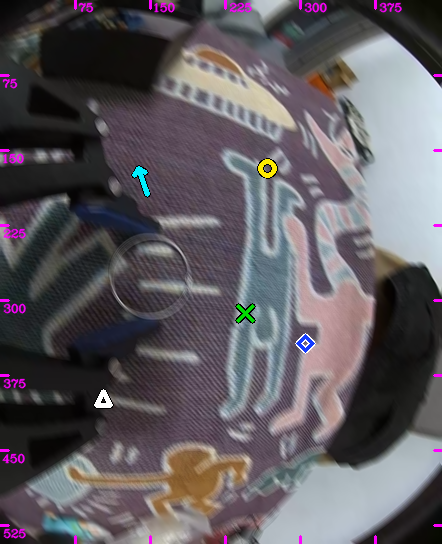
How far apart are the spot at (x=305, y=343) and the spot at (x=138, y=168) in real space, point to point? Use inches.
8.4 inches
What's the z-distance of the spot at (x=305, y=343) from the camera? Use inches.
7.5 inches
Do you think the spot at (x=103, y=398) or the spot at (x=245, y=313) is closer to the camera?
the spot at (x=103, y=398)
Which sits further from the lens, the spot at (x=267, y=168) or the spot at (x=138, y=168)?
the spot at (x=267, y=168)
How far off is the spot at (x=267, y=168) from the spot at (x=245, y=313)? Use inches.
5.1 inches
